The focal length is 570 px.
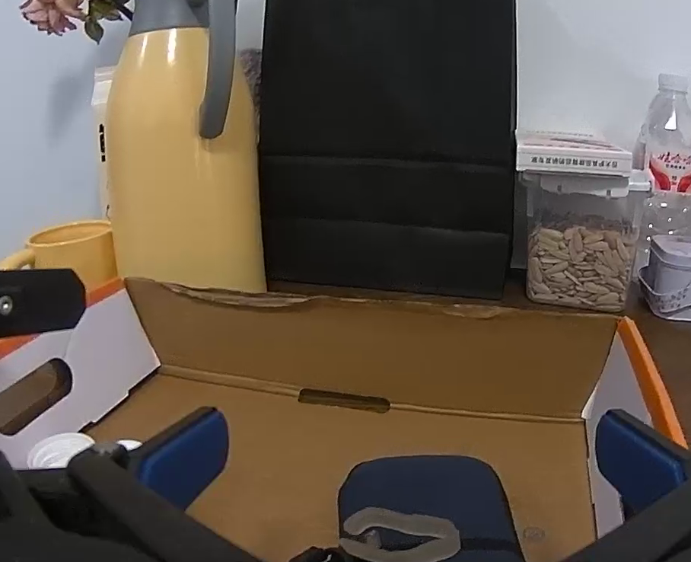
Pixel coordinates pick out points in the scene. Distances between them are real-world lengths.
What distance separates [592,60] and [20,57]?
86.0 cm

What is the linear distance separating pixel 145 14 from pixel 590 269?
1.474ft

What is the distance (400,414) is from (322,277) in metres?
0.262

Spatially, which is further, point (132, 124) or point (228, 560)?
point (132, 124)

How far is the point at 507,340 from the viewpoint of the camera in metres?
0.308

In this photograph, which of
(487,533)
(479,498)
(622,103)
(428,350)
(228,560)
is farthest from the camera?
(622,103)

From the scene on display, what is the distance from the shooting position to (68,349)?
0.315 meters

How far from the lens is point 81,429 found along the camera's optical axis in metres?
0.312

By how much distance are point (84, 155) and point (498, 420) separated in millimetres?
731

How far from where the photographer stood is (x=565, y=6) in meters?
0.517

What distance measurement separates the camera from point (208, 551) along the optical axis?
0.207 feet

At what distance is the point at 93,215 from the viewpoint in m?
0.811

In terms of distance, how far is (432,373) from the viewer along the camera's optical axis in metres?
0.329

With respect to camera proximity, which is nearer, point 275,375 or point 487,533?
point 487,533

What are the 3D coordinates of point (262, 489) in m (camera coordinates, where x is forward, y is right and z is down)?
(0.276, -0.044, 0.106)

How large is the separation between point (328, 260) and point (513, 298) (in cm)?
18.5

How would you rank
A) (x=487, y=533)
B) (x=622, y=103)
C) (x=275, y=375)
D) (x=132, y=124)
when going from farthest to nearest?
1. (x=622, y=103)
2. (x=132, y=124)
3. (x=275, y=375)
4. (x=487, y=533)

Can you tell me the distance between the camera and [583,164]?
0.422 metres

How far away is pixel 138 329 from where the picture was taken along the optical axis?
0.377m

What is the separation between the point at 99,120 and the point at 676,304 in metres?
0.590

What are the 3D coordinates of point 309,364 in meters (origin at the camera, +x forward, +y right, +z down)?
(0.352, -0.023, 0.052)

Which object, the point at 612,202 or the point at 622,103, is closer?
the point at 612,202

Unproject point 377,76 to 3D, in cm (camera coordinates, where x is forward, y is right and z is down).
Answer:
(50.5, 2.6, -19.0)
